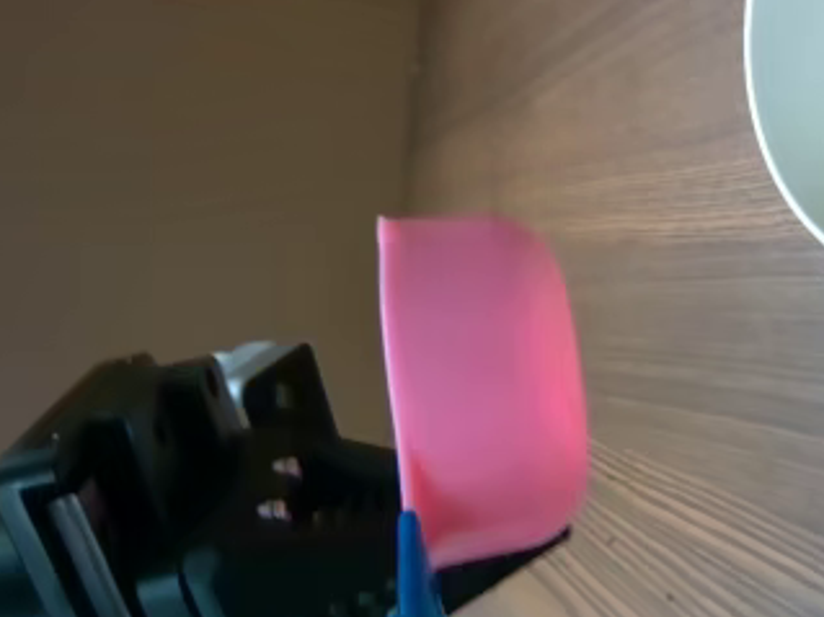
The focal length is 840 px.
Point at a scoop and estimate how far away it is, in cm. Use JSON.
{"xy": [473, 298], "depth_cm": 15.3}
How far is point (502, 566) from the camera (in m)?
0.175
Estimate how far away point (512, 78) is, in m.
0.643
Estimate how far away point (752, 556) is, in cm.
37.6
